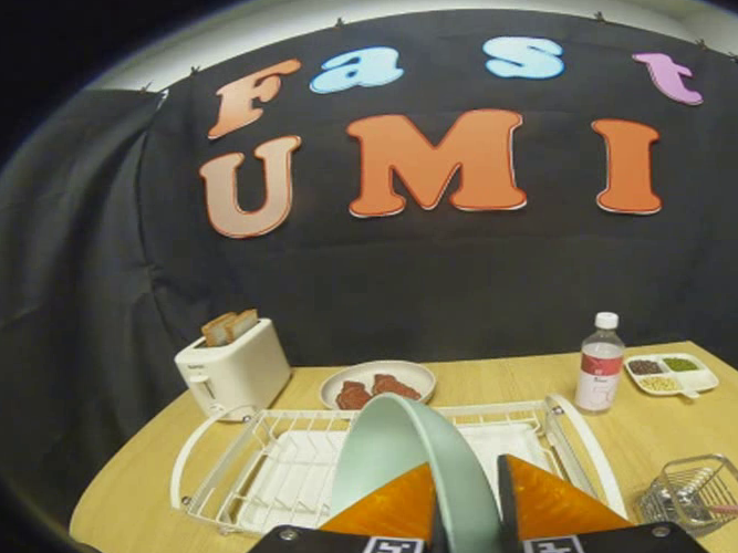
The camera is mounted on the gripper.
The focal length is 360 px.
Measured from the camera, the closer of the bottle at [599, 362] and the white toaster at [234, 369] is the bottle.
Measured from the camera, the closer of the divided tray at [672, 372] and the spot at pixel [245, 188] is the divided tray at [672, 372].
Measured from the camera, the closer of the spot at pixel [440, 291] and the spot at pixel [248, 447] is the spot at pixel [248, 447].
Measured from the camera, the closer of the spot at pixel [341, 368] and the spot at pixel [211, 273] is the spot at pixel [341, 368].
